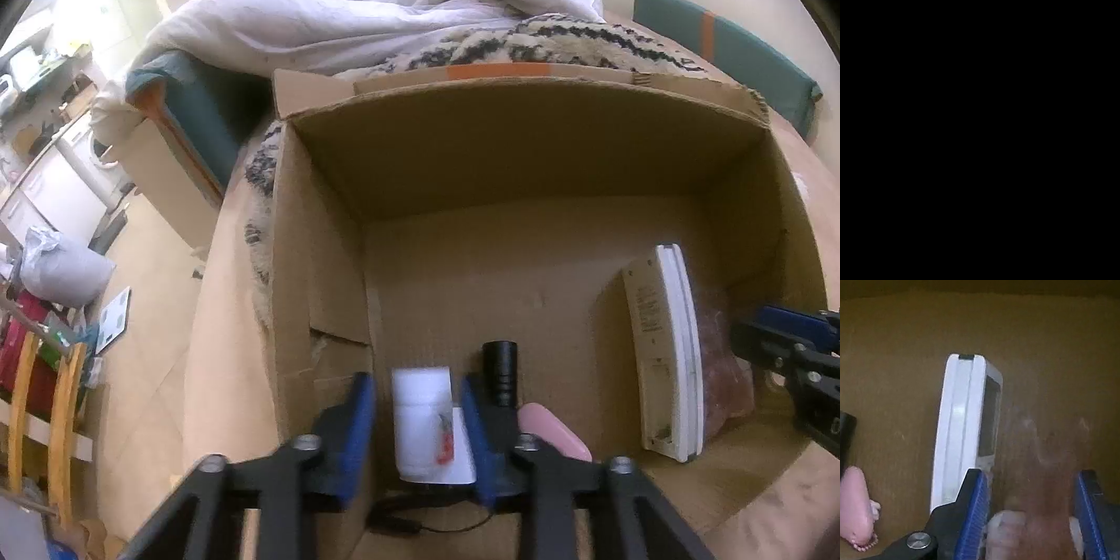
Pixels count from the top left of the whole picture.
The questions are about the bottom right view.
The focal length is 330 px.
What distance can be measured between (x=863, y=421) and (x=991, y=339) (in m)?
0.11

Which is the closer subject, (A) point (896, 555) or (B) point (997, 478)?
(A) point (896, 555)

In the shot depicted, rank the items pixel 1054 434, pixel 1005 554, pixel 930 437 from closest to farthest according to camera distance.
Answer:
pixel 1005 554 → pixel 1054 434 → pixel 930 437

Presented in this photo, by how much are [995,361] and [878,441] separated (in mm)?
95

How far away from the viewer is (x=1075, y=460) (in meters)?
0.18

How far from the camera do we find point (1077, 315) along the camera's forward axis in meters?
0.18

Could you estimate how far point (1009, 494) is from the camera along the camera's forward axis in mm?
186

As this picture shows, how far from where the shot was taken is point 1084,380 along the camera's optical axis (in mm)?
180

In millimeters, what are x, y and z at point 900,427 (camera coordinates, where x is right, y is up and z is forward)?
(-52, -6, 212)

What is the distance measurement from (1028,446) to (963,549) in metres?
0.11

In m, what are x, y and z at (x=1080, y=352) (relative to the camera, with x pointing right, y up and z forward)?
(0.058, 0.039, 0.182)

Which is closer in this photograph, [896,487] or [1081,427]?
[1081,427]

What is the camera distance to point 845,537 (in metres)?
0.20

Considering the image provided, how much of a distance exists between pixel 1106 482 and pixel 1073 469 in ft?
0.07

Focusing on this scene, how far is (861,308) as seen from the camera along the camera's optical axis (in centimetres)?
23.2

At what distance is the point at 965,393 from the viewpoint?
0.506 ft

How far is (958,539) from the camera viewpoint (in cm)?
8.4
